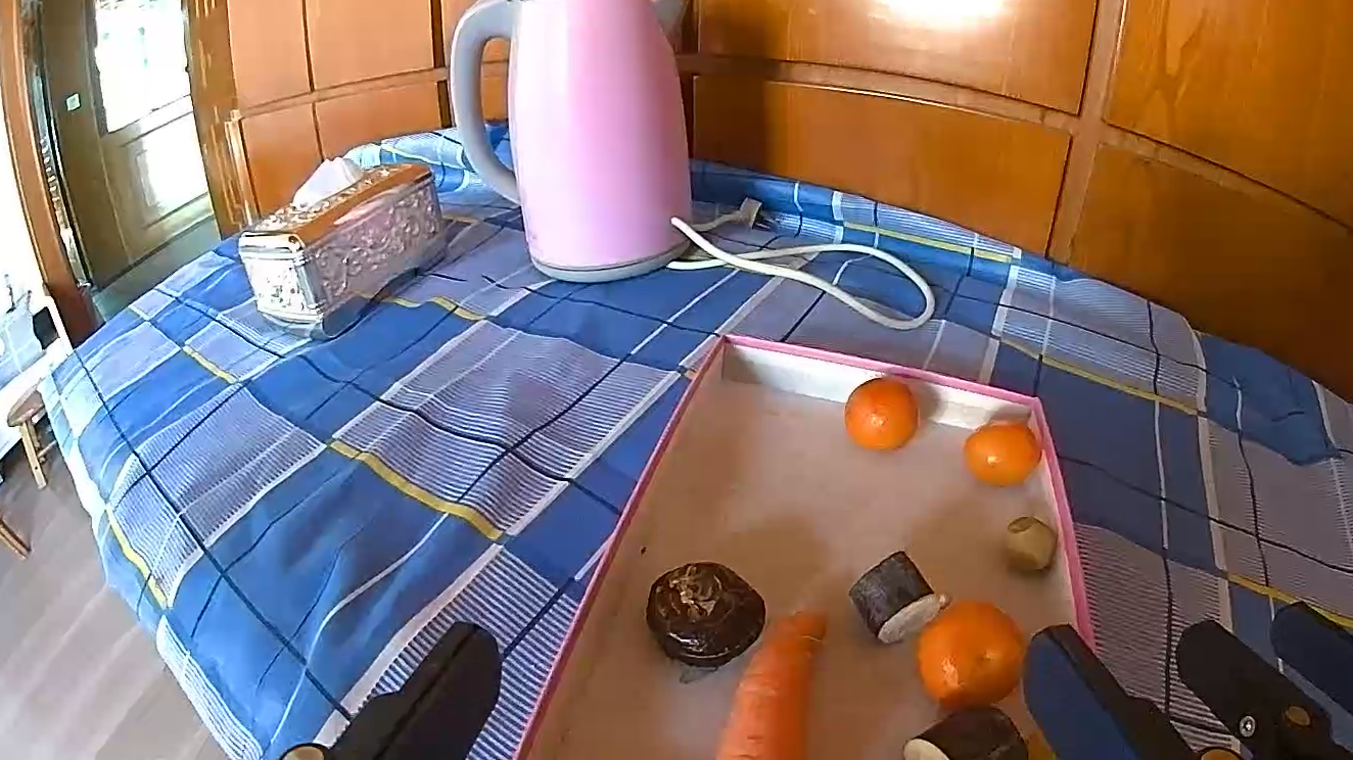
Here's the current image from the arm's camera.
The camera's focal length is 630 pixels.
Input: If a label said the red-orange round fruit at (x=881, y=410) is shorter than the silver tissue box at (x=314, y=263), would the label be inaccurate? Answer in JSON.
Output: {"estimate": "no"}
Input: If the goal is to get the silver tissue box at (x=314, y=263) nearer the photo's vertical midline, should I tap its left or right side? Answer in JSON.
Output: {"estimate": "left"}
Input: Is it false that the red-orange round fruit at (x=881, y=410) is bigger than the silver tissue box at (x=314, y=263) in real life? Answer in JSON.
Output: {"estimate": "yes"}
